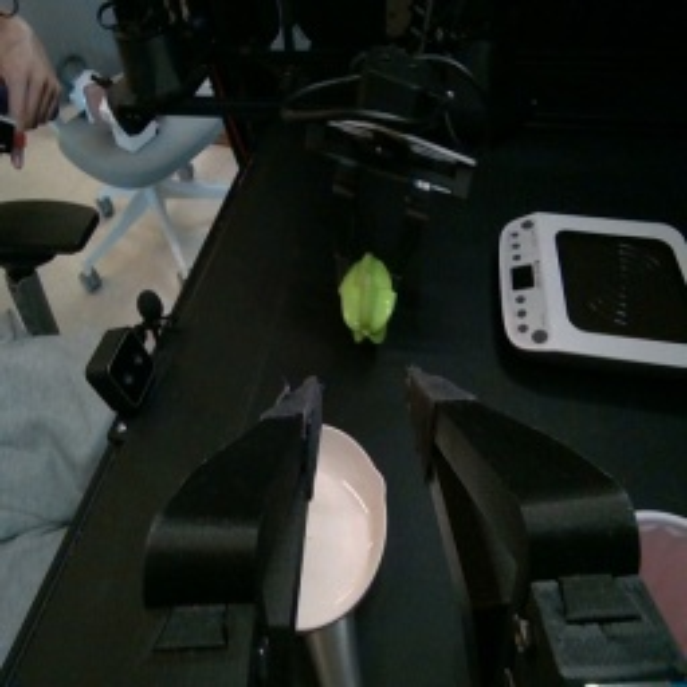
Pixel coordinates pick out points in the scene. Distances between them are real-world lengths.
Input: Measure the point at [234, 548] to the point at [261, 441], straight line.
Output: 30 millimetres.
Input: Identify the one closer to the camera: the point at [240, 492] or the point at [143, 81].
Output: The point at [240, 492].
Input: Seen from the camera, which is farther off, the point at [261, 441] or the point at [234, 548]?
Output: The point at [261, 441].
Input: What is the distance between the camera and the point at [390, 234]?
Output: 457 millimetres.
Input: How far does the camera sit from the point at [237, 535]?
Output: 74 millimetres.
Input: Please tell me the depth of the point at [648, 610] as seen from the camera.
Output: 69 millimetres.
Input: Using depth, how far is the point at [648, 610] from the point at [390, 234]?
Output: 407 millimetres.
Input: How far does the point at [143, 81] sit from the point at [240, 492]?
Output: 564 millimetres.
